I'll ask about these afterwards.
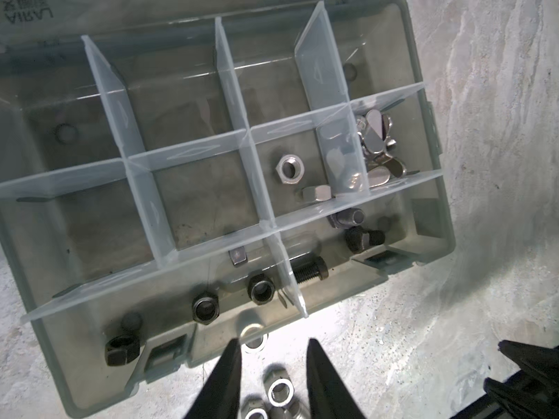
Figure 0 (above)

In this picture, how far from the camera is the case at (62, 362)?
0.135 m.

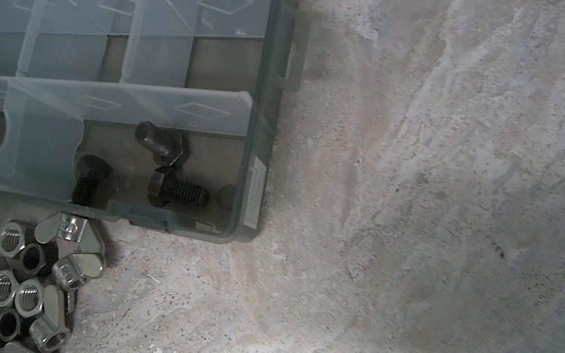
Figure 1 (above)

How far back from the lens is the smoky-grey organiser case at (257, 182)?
It's roughly 0.189 m from the lens.

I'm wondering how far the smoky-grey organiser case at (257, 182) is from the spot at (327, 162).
That's roughly 0.049 m.

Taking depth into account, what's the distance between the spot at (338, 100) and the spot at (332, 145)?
Straight line: 0.028 m.

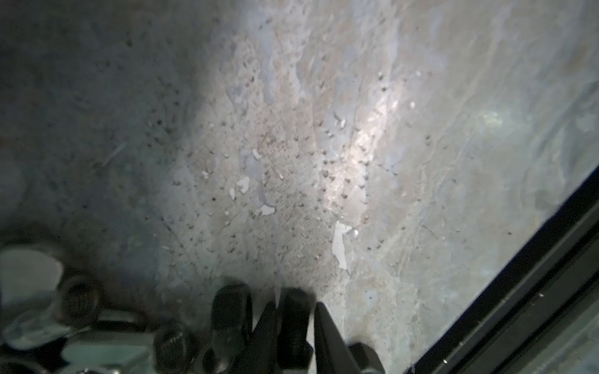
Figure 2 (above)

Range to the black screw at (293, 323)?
About 0.089 m.

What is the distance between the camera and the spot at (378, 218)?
0.089 m or so.

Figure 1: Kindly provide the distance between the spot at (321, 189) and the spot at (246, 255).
I get 0.059 m.

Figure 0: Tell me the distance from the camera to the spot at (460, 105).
0.264 m or so.

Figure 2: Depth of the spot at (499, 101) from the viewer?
It's roughly 0.079 m from the lens.

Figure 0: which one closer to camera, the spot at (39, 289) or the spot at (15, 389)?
The spot at (39, 289) sits closer.

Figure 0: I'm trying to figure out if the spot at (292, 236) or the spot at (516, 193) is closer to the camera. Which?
The spot at (292, 236), by the look of it.

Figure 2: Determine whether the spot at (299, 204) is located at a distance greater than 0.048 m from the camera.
Yes

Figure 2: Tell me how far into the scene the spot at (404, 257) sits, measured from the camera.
That's 0.097 m.

